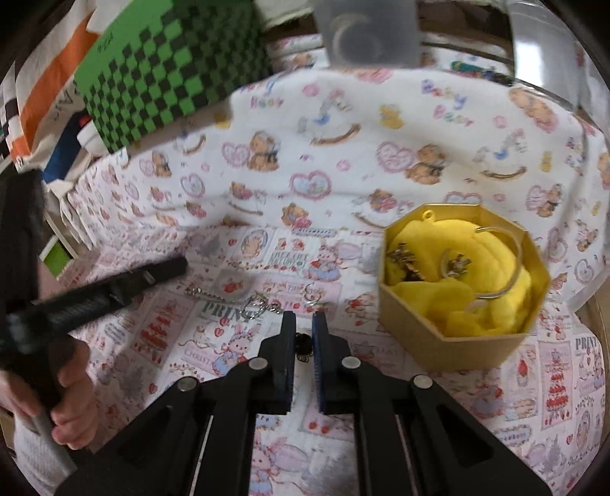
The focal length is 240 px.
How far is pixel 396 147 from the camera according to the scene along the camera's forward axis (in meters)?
0.144

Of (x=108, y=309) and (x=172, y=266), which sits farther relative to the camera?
(x=172, y=266)

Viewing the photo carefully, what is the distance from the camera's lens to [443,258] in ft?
0.488

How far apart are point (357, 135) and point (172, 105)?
0.479 ft

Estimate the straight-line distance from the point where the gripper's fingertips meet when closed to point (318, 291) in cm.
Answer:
5.1

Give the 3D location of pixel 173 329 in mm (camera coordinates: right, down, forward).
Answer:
(-114, 63, 175)

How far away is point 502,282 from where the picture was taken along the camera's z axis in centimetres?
11.5

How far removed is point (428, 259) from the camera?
148mm

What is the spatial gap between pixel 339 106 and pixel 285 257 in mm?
133

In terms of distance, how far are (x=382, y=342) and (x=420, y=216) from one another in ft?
0.329

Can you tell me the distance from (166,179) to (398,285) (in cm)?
26.0

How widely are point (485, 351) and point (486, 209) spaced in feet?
0.382

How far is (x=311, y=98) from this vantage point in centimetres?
13.4

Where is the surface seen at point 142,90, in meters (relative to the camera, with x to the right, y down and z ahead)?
(-0.134, -0.139, 0.121)

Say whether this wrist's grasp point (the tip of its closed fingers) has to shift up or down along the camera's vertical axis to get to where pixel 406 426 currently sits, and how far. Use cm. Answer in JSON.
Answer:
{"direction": "down", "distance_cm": 2.1}

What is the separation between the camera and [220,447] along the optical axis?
1.62 inches

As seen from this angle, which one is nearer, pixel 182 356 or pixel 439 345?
pixel 439 345

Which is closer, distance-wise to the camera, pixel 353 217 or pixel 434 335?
pixel 434 335

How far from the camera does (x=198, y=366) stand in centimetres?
14.9

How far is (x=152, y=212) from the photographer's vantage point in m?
0.283

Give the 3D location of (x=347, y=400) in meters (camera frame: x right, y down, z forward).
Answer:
(0.015, 0.048, 0.067)

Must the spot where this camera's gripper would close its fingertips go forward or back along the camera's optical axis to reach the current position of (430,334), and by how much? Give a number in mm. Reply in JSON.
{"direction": "back", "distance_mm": 34}

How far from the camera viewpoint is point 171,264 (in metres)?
0.148

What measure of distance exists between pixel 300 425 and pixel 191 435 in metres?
0.085

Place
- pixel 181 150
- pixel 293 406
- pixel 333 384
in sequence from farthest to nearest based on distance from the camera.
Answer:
pixel 181 150
pixel 293 406
pixel 333 384

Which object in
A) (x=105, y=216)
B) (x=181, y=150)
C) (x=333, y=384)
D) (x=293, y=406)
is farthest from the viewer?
(x=105, y=216)

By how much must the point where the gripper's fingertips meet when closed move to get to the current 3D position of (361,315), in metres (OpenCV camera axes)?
(0.040, 0.004, 0.027)
